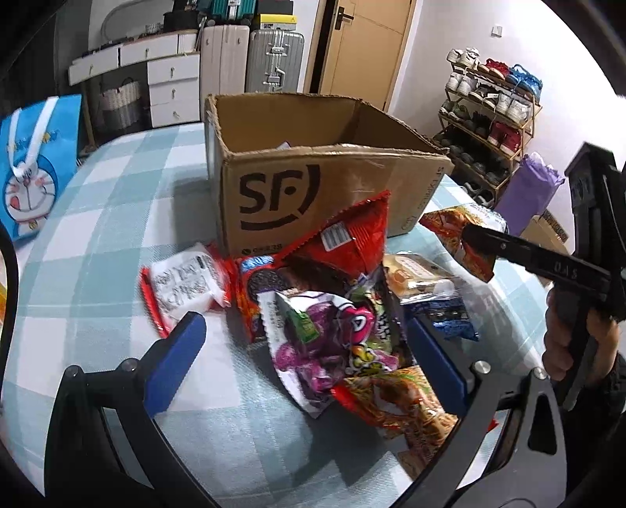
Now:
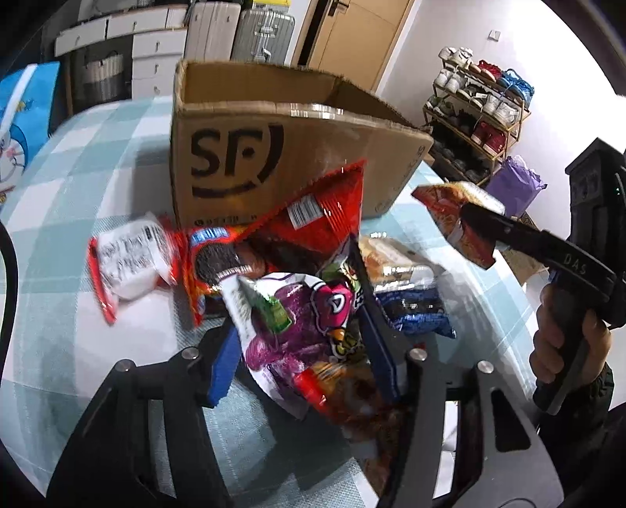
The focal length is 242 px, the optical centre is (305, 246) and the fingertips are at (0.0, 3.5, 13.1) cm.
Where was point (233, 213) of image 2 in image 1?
[276, 241]
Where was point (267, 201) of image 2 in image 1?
[304, 228]
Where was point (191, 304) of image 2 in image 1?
[245, 324]
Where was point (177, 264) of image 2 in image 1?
[229, 289]
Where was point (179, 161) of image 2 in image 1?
[229, 201]
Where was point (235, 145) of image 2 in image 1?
[279, 185]
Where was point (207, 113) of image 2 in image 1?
[253, 158]
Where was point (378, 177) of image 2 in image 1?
[403, 199]
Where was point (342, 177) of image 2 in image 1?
[369, 206]
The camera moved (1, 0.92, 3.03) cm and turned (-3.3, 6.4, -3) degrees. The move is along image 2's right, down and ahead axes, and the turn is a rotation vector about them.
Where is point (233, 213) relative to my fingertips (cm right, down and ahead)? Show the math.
Match in image 1: (276, 241)
Lens distortion: too large to triangulate
Estimated depth ≈ 23.1 cm
Right of the camera ≈ -7.2 cm
Down from the camera ≈ -3.3 cm
Offset = (right, down, depth) − fingertips = (-7.2, -3.3, 23.1) − (0.0, 3.5, 13.1) = (-7.2, -6.8, 10.0) cm
If I closed now, would that point be between the fingertips? no
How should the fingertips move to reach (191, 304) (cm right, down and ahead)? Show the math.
Match in image 1: (245, 324)
Lens distortion: too large to triangulate
Estimated depth ≈ 16.8 cm
Right of the camera ≈ -8.9 cm
Down from the camera ≈ 4.5 cm
Offset = (right, down, depth) − fingertips = (-8.9, 4.5, 16.8) − (0.0, 3.5, 13.1) = (-8.9, 1.0, 3.7) cm
If I closed now, would that point be between the fingertips? no
